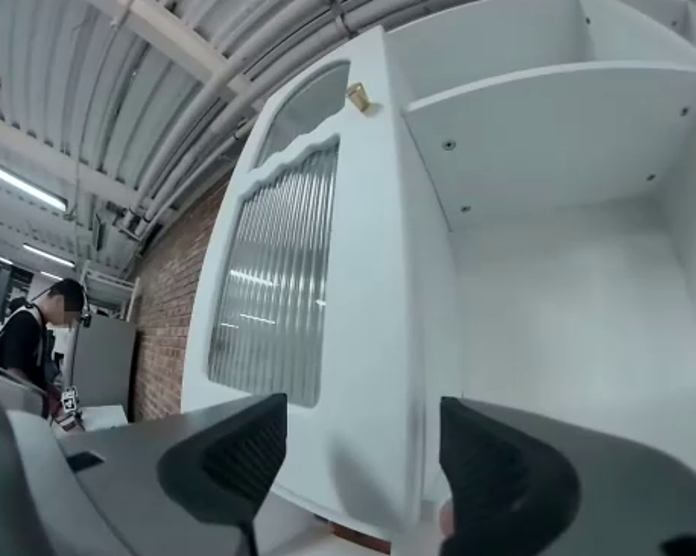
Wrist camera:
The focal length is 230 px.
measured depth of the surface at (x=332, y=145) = 21.9 cm
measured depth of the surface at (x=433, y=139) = 21.7 cm
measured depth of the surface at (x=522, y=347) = 26.2 cm
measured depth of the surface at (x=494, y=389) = 26.6 cm
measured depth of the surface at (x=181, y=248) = 148.4 cm
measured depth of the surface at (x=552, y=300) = 25.5 cm
